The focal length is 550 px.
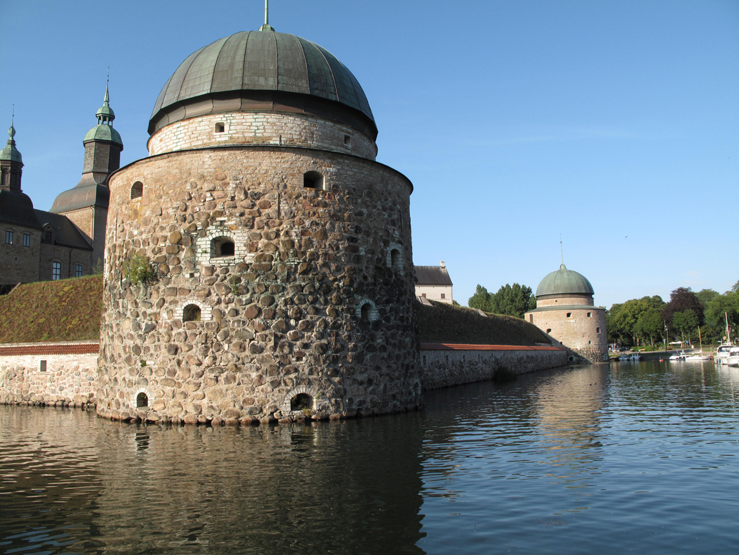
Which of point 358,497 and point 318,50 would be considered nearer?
point 358,497

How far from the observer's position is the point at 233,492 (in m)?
7.43

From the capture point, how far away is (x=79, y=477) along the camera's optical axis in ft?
27.3

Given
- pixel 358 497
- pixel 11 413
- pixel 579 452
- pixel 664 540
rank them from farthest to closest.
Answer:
pixel 11 413 > pixel 579 452 > pixel 358 497 > pixel 664 540

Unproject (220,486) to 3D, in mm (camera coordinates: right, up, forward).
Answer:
(-2083, -2914, 7754)

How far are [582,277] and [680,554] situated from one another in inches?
2138

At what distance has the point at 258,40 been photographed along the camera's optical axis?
51.1ft

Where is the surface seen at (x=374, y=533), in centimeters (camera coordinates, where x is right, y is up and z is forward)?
(5, -274, 593)

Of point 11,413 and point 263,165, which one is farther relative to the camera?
point 11,413

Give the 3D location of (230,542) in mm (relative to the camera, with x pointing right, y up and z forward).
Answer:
(-1417, -2705, 5668)

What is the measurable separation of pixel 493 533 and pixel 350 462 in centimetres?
359

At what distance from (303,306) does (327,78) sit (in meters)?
6.69

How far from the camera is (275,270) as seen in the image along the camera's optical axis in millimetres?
13188

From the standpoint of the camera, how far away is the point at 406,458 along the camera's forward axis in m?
9.48

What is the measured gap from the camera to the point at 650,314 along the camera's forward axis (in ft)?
251

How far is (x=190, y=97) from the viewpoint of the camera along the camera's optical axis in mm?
15023

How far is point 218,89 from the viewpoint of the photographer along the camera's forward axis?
48.4ft

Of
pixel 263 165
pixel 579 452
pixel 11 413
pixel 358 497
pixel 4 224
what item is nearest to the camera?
pixel 358 497

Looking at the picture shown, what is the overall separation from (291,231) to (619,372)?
29.5 metres

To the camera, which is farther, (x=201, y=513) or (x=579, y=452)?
(x=579, y=452)

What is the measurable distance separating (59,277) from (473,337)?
29372mm

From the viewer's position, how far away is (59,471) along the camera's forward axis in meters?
8.70

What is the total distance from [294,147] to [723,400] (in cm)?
1555
